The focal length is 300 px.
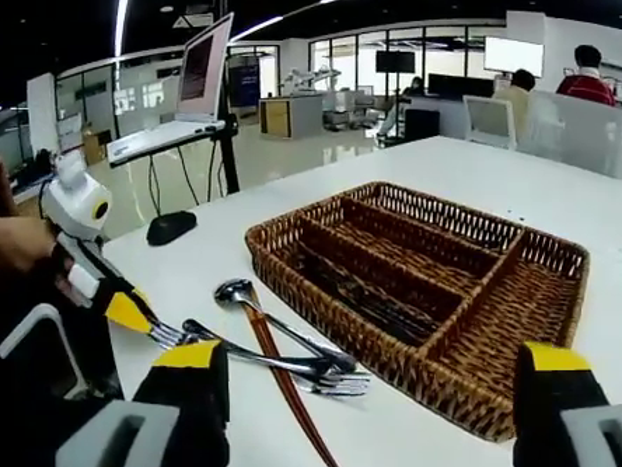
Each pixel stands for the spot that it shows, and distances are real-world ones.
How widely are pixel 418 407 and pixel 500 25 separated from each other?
17.679 ft

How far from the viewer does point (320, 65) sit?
5.21 m

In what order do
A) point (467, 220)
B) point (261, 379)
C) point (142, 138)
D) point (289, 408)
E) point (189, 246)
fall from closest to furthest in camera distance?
point (289, 408) → point (261, 379) → point (467, 220) → point (189, 246) → point (142, 138)

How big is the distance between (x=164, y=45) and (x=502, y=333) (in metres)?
6.17

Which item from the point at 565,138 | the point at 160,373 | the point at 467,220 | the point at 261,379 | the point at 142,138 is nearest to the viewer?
the point at 160,373

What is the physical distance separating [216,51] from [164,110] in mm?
5044

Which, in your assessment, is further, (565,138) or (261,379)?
(565,138)

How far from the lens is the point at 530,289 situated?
265 mm

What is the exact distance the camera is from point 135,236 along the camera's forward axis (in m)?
0.50

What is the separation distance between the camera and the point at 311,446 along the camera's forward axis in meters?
0.17

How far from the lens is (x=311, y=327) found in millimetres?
284

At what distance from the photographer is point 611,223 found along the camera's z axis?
35.5 centimetres

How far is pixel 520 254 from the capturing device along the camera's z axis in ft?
1.01

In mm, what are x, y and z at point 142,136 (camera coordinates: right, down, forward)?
(-436, -228, 630)

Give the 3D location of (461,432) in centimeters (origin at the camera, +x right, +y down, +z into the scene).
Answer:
(10.1, 15.0, 16.0)

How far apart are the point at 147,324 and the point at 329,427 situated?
201mm

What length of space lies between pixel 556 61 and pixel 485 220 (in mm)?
4609

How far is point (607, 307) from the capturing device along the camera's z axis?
8.12 inches

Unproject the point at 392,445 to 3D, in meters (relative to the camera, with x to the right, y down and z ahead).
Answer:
(0.050, 0.152, 0.166)

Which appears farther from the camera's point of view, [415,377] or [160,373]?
[415,377]

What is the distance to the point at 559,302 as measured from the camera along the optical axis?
0.765ft

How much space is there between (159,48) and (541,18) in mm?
6449

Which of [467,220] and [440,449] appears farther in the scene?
[467,220]
